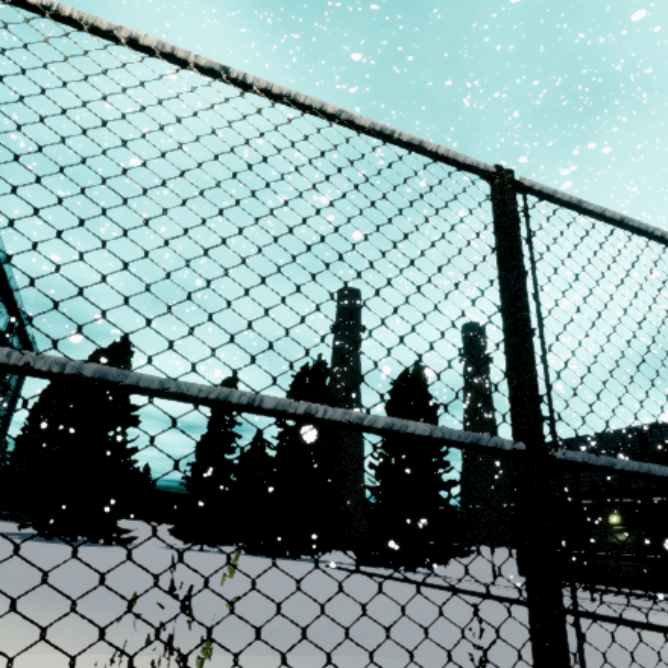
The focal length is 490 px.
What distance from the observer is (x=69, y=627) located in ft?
17.0

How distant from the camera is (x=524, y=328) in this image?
8.31 ft

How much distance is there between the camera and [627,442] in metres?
66.1

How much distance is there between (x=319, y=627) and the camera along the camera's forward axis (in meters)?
6.81

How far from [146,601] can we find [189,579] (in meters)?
4.71

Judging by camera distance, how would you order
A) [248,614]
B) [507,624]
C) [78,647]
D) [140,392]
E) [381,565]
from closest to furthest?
[140,392] → [78,647] → [248,614] → [507,624] → [381,565]

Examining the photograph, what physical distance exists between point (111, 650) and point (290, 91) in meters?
4.94

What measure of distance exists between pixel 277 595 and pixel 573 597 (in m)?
9.43

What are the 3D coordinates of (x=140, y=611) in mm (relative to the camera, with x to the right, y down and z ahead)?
(-2699, 3827, 6677)

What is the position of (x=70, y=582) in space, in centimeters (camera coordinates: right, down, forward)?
(-502, 470, 905)

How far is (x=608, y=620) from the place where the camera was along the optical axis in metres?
11.3

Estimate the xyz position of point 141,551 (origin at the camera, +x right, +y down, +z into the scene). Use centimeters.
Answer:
(-916, 1029, 2277)

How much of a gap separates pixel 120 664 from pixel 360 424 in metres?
2.93

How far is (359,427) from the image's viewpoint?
6.44ft

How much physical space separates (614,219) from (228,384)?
3292cm

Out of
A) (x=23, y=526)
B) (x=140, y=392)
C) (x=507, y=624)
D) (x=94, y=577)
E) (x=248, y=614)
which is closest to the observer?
(x=140, y=392)

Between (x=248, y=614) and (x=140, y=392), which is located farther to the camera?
(x=248, y=614)

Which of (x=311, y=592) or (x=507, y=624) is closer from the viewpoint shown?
(x=507, y=624)

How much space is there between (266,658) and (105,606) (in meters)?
3.96

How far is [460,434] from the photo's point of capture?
6.95 ft

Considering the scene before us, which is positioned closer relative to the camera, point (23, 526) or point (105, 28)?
point (105, 28)

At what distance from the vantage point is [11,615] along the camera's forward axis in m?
5.50

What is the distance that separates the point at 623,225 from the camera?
3.22 m
